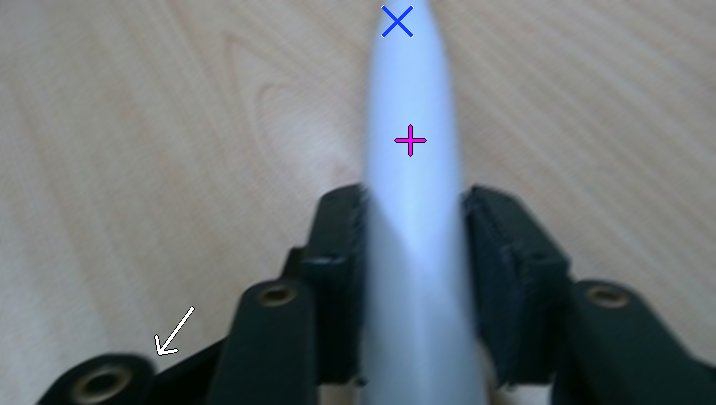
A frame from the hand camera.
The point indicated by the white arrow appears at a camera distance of twelve centimetres.
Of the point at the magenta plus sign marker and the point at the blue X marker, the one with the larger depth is the point at the blue X marker.
